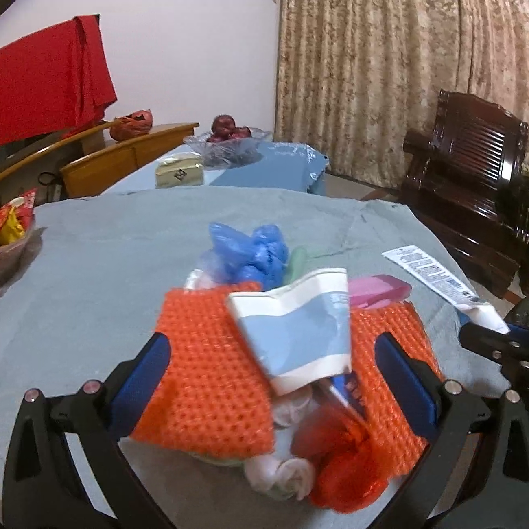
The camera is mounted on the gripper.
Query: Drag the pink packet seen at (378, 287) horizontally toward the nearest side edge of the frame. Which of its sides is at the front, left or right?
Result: Right
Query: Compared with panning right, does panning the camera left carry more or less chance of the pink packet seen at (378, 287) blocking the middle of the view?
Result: Less
